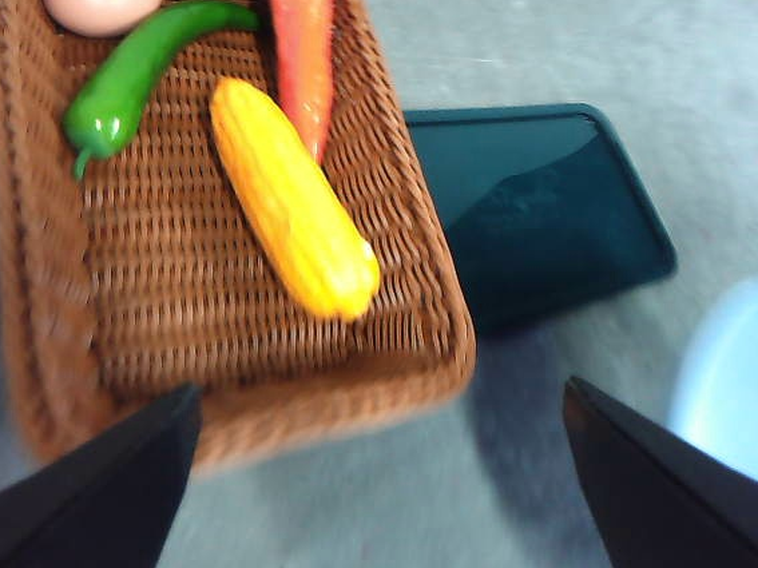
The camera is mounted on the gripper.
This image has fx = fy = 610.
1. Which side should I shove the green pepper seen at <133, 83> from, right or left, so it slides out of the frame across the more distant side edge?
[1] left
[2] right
[1]
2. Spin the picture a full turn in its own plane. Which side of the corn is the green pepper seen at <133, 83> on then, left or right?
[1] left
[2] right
[1]
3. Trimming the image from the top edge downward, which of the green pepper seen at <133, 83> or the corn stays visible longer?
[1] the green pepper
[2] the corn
[2]
